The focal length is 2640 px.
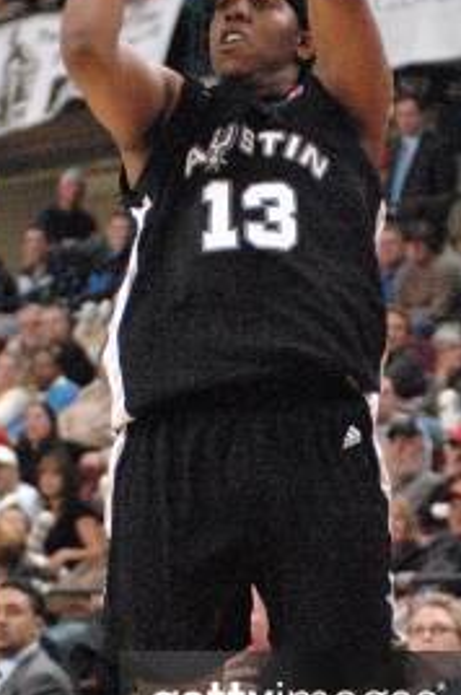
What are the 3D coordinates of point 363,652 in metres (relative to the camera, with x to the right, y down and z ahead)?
(0.23, 0.53, 4.60)

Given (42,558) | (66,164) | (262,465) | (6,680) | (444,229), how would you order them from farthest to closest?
1. (66,164)
2. (444,229)
3. (42,558)
4. (6,680)
5. (262,465)

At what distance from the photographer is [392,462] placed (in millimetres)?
12079

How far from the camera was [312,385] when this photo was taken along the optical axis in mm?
4630

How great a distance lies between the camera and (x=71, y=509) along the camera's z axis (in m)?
13.2

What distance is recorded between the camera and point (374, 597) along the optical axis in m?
4.61

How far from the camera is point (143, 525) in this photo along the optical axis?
464 cm

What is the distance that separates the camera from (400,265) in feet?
49.4

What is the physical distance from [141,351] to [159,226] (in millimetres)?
241

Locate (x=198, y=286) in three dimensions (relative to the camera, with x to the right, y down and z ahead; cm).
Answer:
(-6, -11, 465)

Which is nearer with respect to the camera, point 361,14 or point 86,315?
point 361,14

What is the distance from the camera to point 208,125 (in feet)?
15.8

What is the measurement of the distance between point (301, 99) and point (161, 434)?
2.19ft

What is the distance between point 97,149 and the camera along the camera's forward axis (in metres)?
22.8

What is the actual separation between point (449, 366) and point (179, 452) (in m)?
8.80

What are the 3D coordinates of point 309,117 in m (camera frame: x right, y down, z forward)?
(0.14, -0.41, 4.79)

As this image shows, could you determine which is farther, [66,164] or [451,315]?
[66,164]

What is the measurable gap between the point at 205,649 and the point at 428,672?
8.53ft

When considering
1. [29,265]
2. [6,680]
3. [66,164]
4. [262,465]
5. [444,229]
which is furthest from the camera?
[66,164]

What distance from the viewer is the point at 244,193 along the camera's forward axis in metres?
4.70

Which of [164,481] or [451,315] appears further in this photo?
[451,315]

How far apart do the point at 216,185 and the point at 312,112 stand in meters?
0.23

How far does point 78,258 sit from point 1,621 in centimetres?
858
